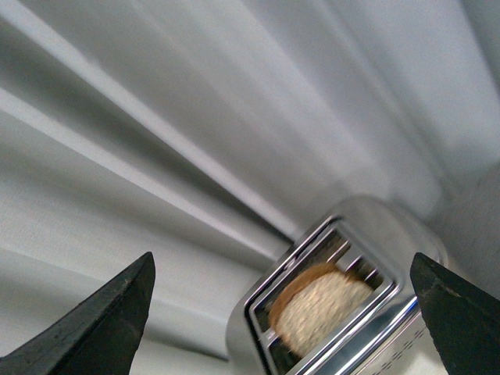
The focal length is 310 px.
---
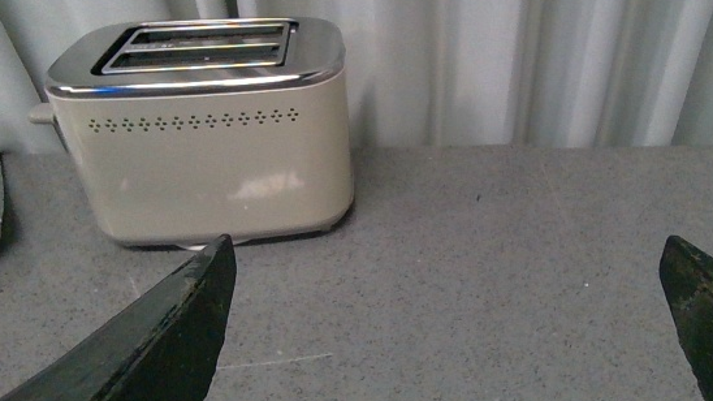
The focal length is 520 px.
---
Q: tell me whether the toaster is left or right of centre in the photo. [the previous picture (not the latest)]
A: right
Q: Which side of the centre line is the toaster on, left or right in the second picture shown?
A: left
